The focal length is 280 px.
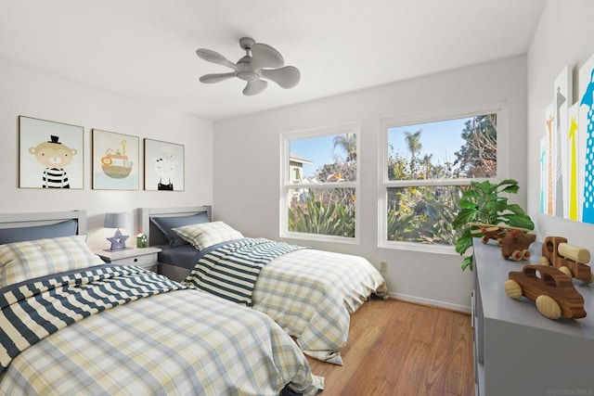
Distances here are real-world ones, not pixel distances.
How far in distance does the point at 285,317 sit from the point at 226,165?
111 inches

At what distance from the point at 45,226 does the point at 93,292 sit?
1435 mm

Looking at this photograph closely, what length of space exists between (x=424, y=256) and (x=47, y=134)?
407cm

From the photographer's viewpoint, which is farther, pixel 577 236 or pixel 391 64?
pixel 391 64

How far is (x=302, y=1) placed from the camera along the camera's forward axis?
5.94 ft

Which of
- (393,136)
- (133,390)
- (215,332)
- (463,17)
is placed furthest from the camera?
(393,136)

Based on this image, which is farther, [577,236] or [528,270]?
[577,236]

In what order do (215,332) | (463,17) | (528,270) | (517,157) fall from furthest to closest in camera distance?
(517,157) > (463,17) > (215,332) > (528,270)

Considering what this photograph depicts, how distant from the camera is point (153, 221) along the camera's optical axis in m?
3.67

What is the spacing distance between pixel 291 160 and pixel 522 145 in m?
2.56

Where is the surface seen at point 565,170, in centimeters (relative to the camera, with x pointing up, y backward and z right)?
(12, -122, 117)

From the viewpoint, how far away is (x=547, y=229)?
169 cm

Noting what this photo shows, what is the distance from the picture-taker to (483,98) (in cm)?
267

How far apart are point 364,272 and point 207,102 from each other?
2872 millimetres

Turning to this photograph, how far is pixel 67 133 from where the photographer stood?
9.68 ft

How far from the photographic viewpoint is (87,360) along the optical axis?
119 centimetres

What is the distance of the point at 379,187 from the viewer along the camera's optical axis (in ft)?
10.6

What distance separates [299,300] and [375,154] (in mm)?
1870

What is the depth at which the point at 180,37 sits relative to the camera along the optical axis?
2.21m

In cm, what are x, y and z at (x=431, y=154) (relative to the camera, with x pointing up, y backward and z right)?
(47, -303, 145)

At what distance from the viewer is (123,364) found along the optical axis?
1151 mm

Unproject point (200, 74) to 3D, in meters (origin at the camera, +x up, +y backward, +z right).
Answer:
(1.28, -2.90, -0.99)

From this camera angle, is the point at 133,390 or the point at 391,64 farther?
the point at 391,64
